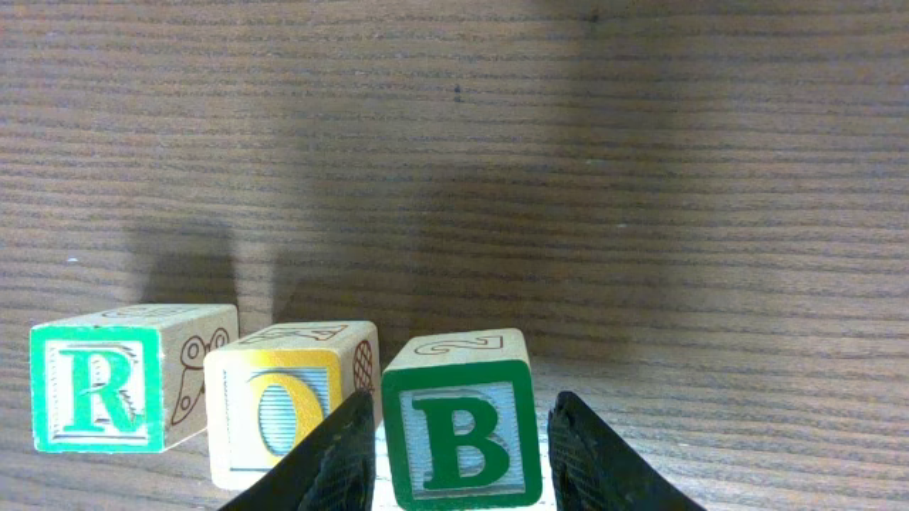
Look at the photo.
Relative to my fingers, the cube at <281, 376> is on my left.
The block at <462, 439> appears at a camera distance of 0.09m.
